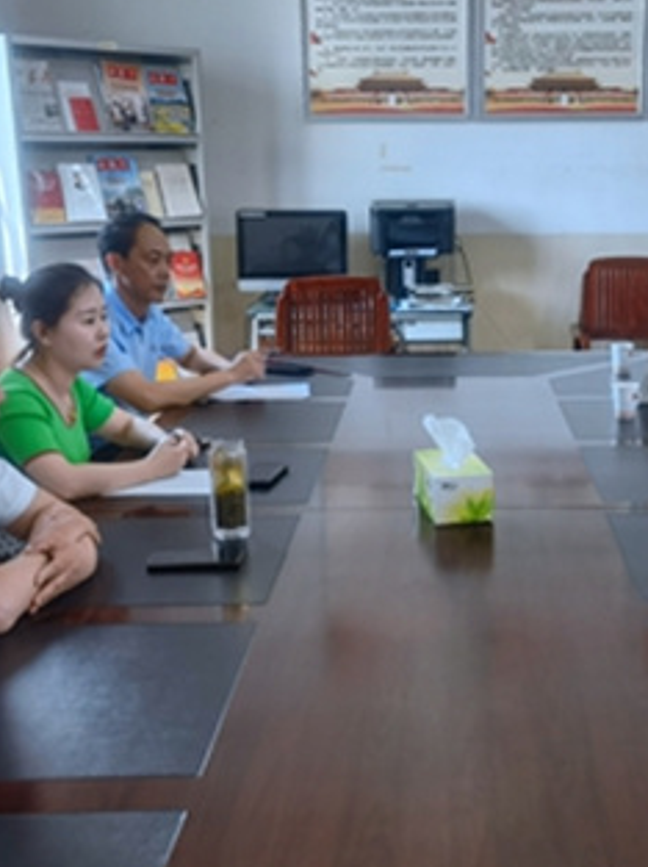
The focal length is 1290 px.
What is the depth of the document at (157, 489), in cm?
282.1
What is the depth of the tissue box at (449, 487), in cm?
253.1
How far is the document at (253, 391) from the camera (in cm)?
385.4
